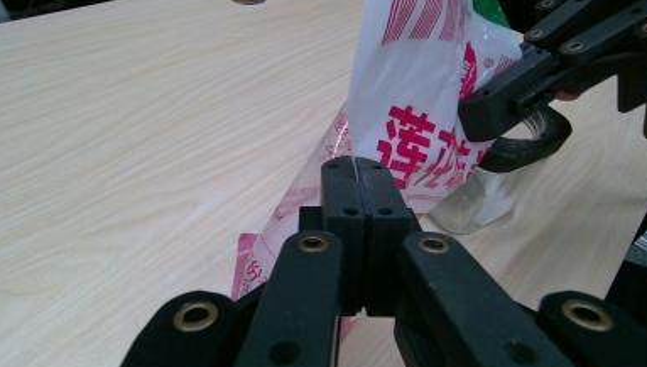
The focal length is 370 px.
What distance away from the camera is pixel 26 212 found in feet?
0.806

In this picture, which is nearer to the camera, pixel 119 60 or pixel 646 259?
pixel 119 60

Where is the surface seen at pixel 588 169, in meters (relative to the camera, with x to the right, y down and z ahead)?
(0.241, -0.012, 0.328)

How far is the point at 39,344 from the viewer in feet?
0.626

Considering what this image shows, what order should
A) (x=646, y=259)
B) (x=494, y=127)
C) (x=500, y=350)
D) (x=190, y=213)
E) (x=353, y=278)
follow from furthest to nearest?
(x=646, y=259) → (x=190, y=213) → (x=494, y=127) → (x=353, y=278) → (x=500, y=350)

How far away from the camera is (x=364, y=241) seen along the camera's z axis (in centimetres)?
8.5

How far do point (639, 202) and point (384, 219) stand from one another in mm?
339

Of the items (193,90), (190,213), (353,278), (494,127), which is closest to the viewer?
(353,278)

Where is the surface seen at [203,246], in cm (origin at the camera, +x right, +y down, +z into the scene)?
(-7.9, 4.1, 24.0)

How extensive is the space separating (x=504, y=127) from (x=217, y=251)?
18.2 cm

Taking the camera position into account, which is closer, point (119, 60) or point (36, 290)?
point (36, 290)

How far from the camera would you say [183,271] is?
0.743 feet

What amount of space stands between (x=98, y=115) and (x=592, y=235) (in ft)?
1.356

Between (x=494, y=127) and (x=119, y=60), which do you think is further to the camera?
(x=119, y=60)

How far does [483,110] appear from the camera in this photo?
0.164m

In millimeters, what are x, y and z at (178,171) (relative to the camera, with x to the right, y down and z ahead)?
(-112, -9, 283)

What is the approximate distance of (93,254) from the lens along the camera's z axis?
22.9 centimetres

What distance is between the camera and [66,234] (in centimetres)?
23.7

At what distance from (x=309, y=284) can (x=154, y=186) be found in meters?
0.241

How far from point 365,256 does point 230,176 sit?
21.6cm

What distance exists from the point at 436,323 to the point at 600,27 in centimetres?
17.2

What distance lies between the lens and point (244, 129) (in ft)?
1.059

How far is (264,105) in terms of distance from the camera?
0.350 m
